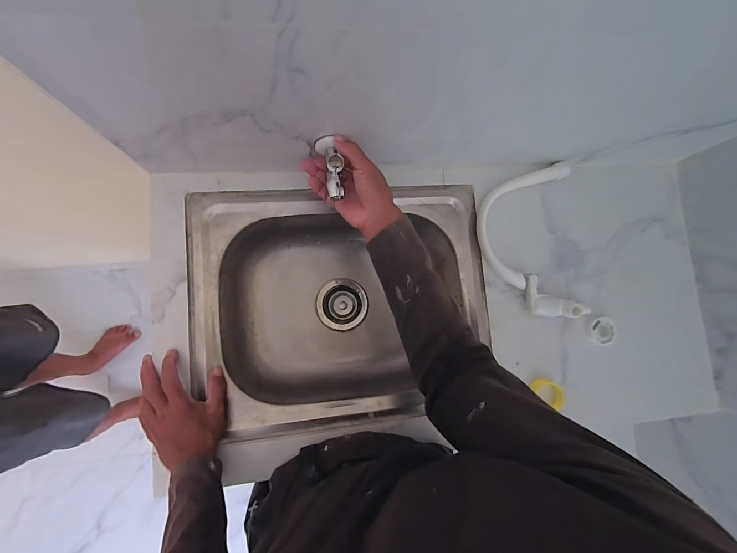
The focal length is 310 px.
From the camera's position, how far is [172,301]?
498mm

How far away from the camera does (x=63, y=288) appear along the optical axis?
1346 millimetres

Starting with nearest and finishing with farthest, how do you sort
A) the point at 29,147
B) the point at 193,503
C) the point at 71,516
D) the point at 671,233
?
the point at 193,503 → the point at 671,233 → the point at 29,147 → the point at 71,516

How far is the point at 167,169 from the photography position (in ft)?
1.60

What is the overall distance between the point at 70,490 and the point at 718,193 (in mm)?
2528

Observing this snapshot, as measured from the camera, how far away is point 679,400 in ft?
2.33

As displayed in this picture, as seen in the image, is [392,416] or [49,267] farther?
[49,267]

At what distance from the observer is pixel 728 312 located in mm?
687

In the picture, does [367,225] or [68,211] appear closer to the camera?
[367,225]

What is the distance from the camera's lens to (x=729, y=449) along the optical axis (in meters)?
0.64

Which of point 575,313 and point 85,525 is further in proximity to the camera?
point 85,525

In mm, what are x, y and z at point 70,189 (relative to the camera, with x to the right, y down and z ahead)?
(-1276, -373, 1342)

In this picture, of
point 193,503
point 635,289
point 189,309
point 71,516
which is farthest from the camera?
point 71,516

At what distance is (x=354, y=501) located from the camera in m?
0.31

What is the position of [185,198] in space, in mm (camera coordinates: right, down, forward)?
(-302, -128, 517)

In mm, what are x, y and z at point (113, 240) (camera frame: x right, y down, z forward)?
(-1132, -159, 1392)

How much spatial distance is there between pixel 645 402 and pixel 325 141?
956 mm

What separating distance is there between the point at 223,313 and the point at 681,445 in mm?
1041

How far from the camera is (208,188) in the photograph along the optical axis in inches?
20.65

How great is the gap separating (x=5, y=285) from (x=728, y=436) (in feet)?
8.16

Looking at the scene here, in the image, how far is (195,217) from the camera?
52.8cm

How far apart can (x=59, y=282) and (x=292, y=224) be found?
1.39m

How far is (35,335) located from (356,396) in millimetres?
1016
